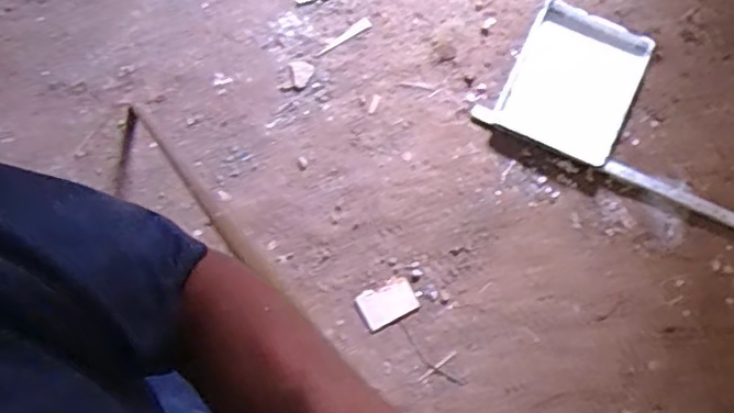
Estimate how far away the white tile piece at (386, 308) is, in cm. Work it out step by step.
Endpoints: (360, 316), (413, 289)
Actual span ~ 13.1 cm
Apparent span = sqrt((413 - 360)**2 + (316 - 289)**2) = 59 px
Focal length ~ 690 px
Distance = focal length * actual span / apparent span = 690 * 13.1 / 59 = 153.2 cm
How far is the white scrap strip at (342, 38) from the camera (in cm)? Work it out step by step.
Endpoints: (316, 55), (370, 21)
Actual span ~ 16.1 cm
Apparent span = sqrt((370 - 316)**2 + (55 - 21)**2) = 64 px
Distance = focal length * actual span / apparent span = 690 * 16.1 / 64 = 173.6 cm
